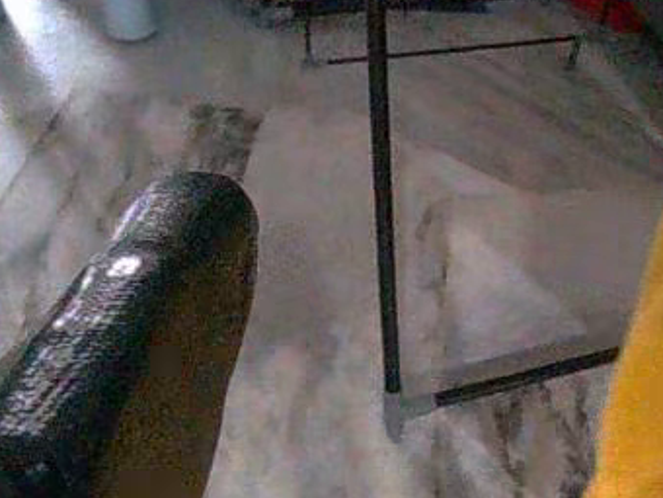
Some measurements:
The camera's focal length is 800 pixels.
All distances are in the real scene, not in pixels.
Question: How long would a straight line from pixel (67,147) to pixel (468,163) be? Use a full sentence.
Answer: The 3D distance between pixel (67,147) and pixel (468,163) comes to 55.5 cm.

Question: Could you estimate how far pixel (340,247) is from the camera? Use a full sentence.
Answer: The camera sees pixel (340,247) at a depth of 102.0 cm.

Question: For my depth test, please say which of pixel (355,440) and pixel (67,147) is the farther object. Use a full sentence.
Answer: Between pixel (355,440) and pixel (67,147), the object deeper in the scene is pixel (67,147).

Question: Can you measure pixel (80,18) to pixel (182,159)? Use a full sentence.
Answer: Between pixel (80,18) and pixel (182,159), the distance is 37.4 cm.

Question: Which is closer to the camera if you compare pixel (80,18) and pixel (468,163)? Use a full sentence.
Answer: In the comparison between pixel (80,18) and pixel (468,163), the closer to the camera is pixel (468,163).

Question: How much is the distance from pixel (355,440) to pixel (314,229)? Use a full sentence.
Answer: Going straight from pixel (355,440) to pixel (314,229) covers 29.2 cm.

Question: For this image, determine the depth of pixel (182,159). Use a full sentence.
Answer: Pixel (182,159) sits 111.9 cm from the camera.

